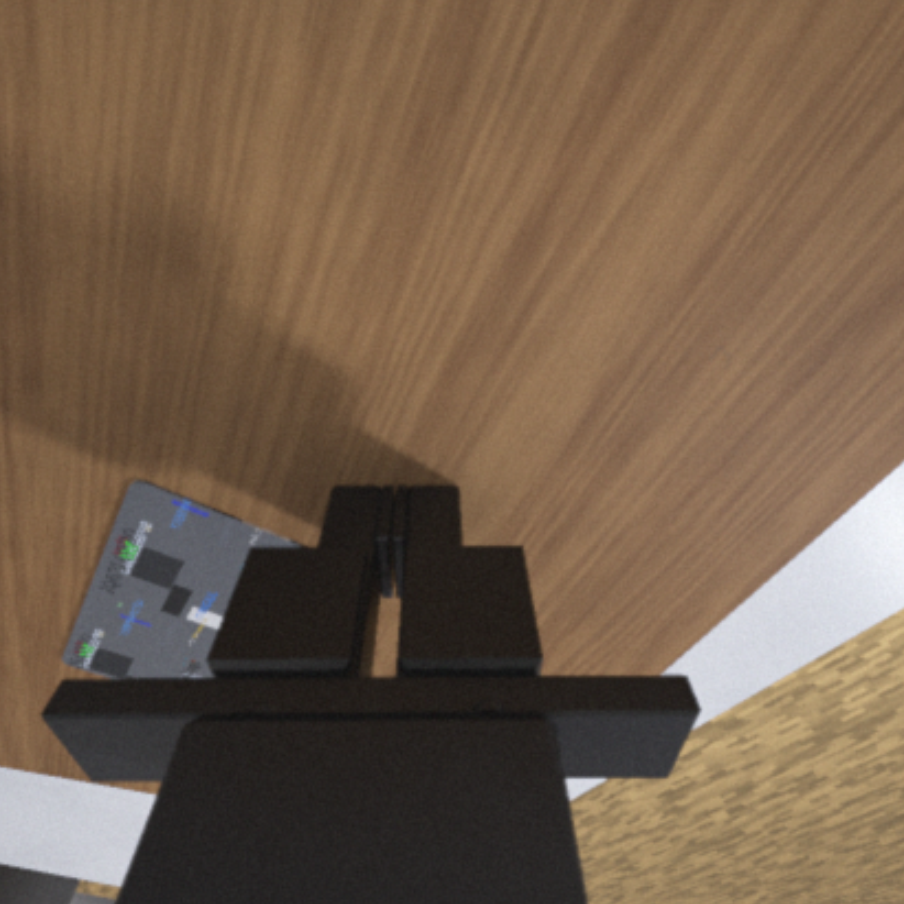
(1) In this picture, the card is left of the gripper or right?
Solution: Left.
